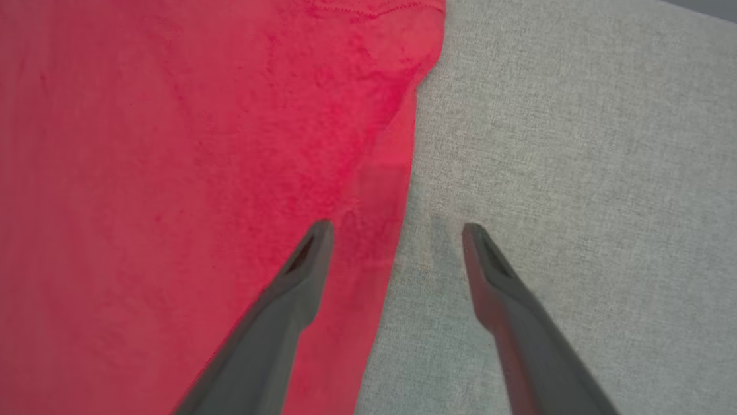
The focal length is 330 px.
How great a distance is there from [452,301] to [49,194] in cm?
25.1

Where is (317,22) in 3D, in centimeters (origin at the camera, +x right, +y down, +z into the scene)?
(-3.0, -10.9, 18.9)

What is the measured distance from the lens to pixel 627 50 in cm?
18.5

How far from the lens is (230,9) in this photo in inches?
7.49

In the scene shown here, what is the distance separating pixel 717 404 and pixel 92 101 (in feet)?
1.44

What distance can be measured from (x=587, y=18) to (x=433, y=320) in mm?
207

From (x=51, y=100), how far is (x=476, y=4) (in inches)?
10.58

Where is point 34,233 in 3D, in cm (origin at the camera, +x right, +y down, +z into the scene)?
(-20.5, 1.6, 19.8)

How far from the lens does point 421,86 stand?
188mm

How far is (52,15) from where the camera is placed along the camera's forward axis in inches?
7.75

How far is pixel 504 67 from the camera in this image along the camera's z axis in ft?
0.61

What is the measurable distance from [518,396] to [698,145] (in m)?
0.22

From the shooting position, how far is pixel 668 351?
18.5 centimetres

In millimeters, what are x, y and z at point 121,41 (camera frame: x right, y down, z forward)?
(-151, -101, 195)

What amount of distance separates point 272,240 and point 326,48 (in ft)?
0.38

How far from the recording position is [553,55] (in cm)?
18.5

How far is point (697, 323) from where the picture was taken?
0.602 ft

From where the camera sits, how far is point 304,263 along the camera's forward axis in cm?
8.9
